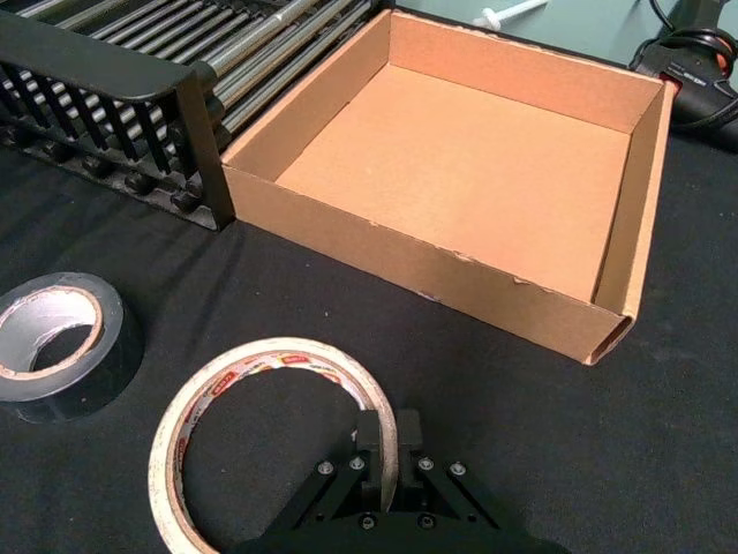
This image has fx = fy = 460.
From the lens, the silver tape at (60,342) is about 205 millimeters away.
Measured from the camera, the point at (676,121) is 303 millimeters away.
The camera sees the point at (115,492) at a depth of 168 millimeters.
